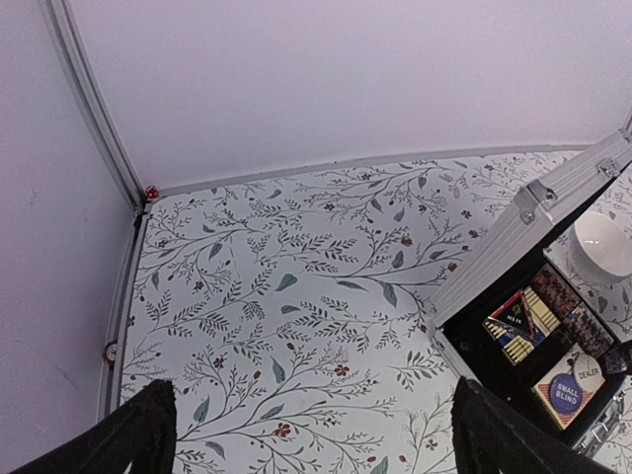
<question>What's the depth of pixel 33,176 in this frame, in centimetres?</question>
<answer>Roughly 30 cm from the viewpoint.</answer>
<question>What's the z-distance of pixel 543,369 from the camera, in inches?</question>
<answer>Approximately 11 in.</answer>
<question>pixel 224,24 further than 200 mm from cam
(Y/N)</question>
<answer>Y</answer>
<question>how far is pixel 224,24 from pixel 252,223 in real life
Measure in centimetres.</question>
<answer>About 29 cm, straight-line.</answer>
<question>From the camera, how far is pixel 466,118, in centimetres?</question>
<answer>Maybe 56 cm.</answer>
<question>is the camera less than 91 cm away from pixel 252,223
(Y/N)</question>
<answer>Y</answer>
